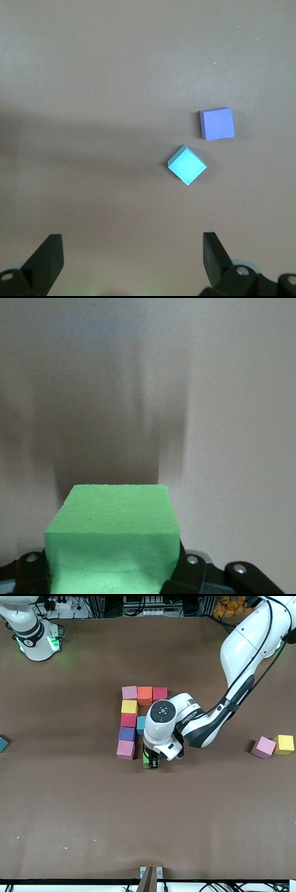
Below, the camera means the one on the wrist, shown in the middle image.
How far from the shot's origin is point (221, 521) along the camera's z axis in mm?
198

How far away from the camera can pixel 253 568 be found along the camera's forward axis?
10.9 cm

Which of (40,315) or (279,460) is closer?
(40,315)

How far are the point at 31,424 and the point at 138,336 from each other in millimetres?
90

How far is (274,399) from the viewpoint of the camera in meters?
0.180

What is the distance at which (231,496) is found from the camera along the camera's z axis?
0.638 feet

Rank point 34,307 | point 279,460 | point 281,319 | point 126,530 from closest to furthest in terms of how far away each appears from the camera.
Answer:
point 126,530 → point 34,307 → point 281,319 → point 279,460

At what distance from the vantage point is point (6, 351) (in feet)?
0.496

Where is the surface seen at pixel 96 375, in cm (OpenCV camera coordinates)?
(-3.3, -4.5, 16.1)

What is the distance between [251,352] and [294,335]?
0.030m

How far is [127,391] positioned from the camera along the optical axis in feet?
0.545

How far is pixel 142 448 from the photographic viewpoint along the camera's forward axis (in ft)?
0.579

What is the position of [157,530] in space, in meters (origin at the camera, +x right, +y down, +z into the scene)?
(0.004, 0.038, 0.112)

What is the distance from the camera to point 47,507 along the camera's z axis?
0.177m

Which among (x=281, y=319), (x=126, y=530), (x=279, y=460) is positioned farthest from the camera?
(x=279, y=460)

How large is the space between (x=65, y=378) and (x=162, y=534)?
112 millimetres

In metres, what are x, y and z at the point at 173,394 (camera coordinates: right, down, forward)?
(0.017, -0.034, 0.171)

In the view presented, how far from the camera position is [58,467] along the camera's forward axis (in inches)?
6.75

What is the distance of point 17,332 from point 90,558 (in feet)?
0.447

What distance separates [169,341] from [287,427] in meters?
0.105

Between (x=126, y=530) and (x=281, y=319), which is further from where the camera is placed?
(x=281, y=319)

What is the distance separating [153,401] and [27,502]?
0.372 feet

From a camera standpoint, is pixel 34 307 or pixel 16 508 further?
pixel 16 508
